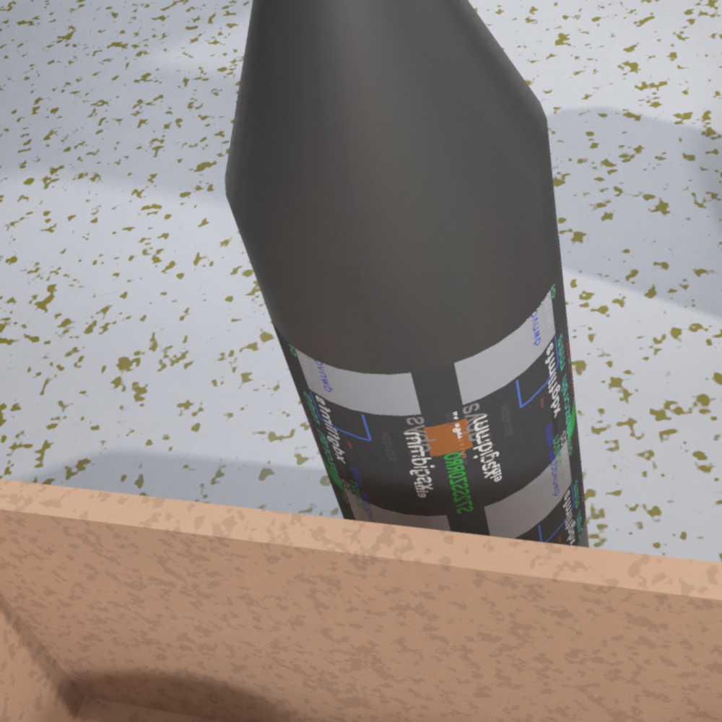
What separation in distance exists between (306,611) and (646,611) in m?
0.091

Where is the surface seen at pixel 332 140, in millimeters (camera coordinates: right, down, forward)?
(-6, -45, 233)

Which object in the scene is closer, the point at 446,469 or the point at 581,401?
the point at 446,469

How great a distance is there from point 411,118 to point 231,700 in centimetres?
21.1

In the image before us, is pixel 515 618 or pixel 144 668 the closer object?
pixel 515 618

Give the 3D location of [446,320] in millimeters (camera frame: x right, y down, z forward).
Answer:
(19, -9, 257)

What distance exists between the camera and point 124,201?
59.0 centimetres

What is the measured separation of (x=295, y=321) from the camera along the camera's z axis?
27.0 cm

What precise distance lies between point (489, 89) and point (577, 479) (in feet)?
0.459

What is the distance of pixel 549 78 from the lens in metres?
0.588

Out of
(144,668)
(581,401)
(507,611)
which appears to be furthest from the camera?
(581,401)

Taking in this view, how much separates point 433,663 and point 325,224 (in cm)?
12.9

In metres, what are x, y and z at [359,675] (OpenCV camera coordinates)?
(-0.001, 0.088, 0.325)

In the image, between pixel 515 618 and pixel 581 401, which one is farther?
pixel 581 401

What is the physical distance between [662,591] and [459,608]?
0.169 feet

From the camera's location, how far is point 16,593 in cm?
34.5

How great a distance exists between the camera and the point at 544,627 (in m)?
0.276

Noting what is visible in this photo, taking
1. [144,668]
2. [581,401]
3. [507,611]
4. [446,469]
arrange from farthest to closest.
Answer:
[581,401], [144,668], [446,469], [507,611]

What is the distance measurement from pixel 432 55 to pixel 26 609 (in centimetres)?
21.7

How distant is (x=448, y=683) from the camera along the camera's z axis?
313mm

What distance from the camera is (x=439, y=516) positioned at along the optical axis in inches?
12.23

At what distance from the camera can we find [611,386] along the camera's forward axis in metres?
0.446

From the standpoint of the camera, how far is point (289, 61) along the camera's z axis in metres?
0.230
